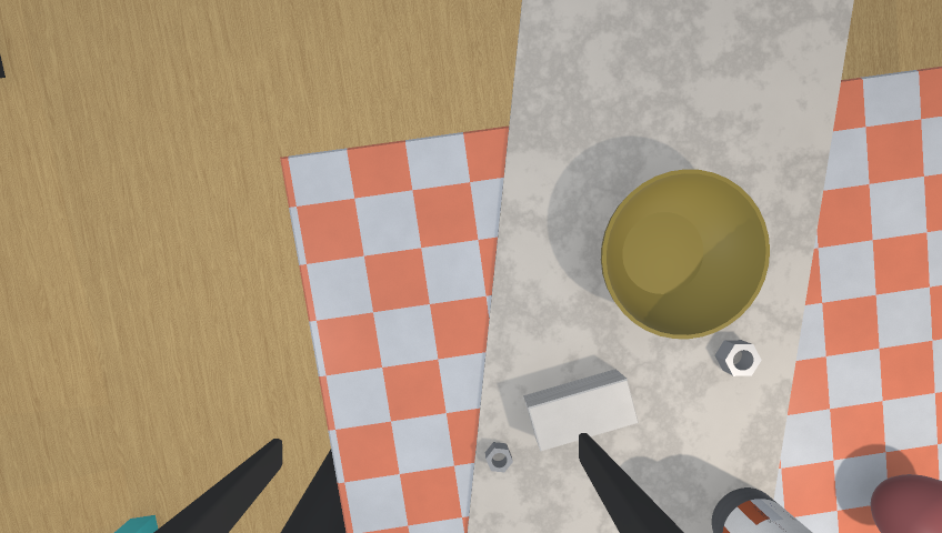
The arm's lateral step to align the jaws with the block is 102mm to the right.
The in-plane displacement between the gripper axis and the ball amounts to 351mm to the right and 128mm down.
Before approaching the nut at (502, 463), the arm must first move 44mm to the right and 108mm down.
Getting the fingertips onto the bowl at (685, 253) requires moving 189mm to the right, 63mm up and 188mm forward.
Seen from the wrist camera, the nut at (745, 361) is offset from the fingertips by 241mm to the right.
The gripper's remaining advance to be level with the nut at (745, 361) is 189mm.
The approach-axis offset between the TCP and the ball is 163mm.
